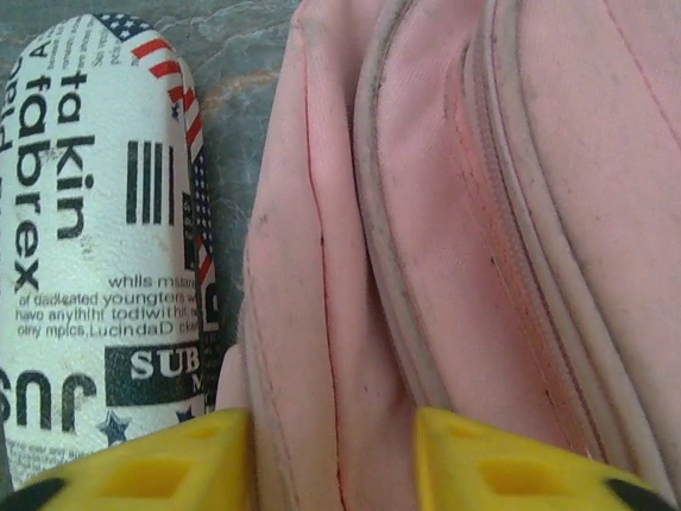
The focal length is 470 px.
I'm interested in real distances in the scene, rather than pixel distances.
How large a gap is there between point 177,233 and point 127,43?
0.057 m

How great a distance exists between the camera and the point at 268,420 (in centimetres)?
8.3

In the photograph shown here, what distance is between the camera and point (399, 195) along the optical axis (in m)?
0.103

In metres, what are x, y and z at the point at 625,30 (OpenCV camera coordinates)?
(0.064, -0.050, 0.104)

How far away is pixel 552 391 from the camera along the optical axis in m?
0.099

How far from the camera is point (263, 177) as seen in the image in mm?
96

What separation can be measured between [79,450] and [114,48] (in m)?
0.112

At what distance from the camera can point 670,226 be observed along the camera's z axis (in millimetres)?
95

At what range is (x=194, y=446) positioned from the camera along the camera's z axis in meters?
0.074

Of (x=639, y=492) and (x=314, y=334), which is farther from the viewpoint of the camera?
(x=314, y=334)

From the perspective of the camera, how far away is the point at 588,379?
0.303 feet

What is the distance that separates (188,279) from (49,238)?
0.039 meters

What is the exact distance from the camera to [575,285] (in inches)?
3.62

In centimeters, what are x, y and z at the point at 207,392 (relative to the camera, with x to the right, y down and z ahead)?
(-3.9, 4.1, 13.7)

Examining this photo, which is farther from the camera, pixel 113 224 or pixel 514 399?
pixel 113 224

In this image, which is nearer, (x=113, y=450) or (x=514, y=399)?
(x=113, y=450)

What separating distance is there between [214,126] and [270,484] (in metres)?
0.124
